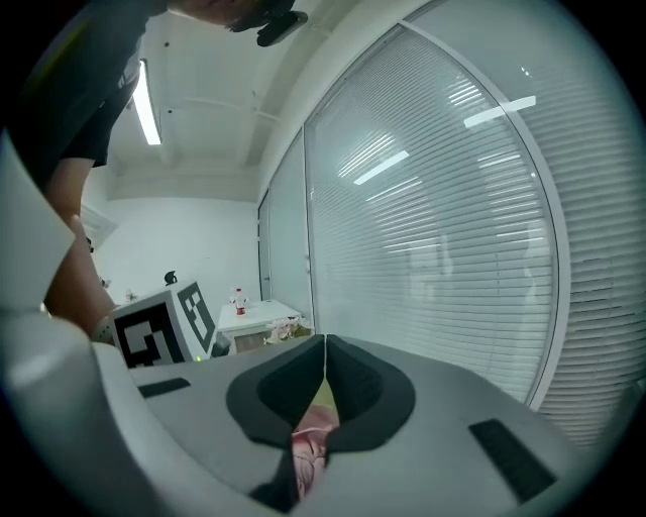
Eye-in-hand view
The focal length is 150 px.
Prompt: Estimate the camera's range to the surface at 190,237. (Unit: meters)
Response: 2.16m

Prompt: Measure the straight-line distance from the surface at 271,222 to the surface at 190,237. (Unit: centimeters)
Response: 170cm

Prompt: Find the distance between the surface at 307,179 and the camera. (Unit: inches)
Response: 41in

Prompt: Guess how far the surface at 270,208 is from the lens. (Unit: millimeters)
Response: 1939mm

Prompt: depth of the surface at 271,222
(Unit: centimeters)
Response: 187cm

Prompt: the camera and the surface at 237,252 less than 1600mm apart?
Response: no

